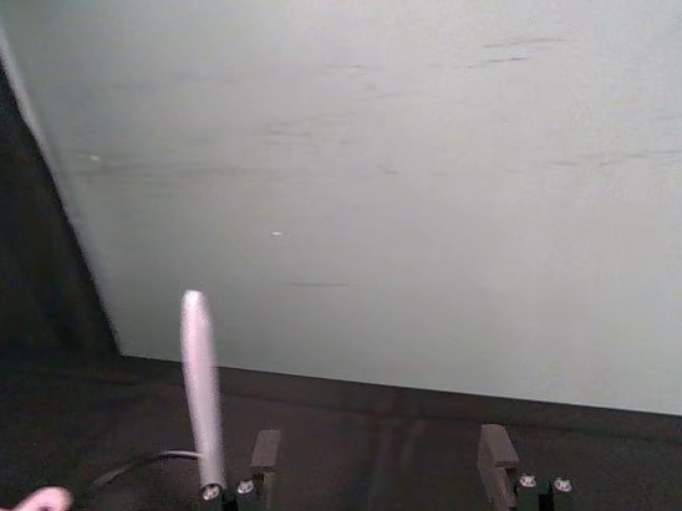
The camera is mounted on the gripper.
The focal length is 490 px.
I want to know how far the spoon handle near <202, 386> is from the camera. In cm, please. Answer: 20.5
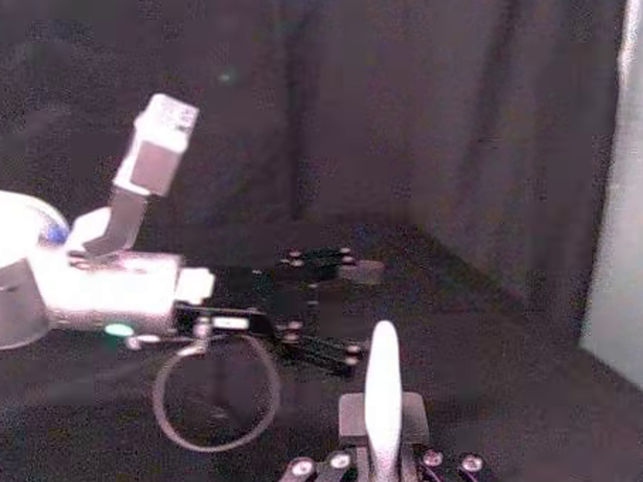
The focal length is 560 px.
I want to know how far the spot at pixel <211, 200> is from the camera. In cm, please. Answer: 83.2
